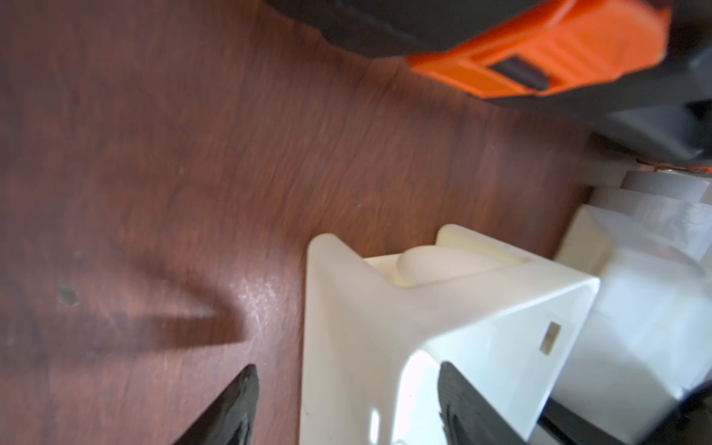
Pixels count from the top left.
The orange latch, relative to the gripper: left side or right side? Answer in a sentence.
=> Pretty sure it's right.
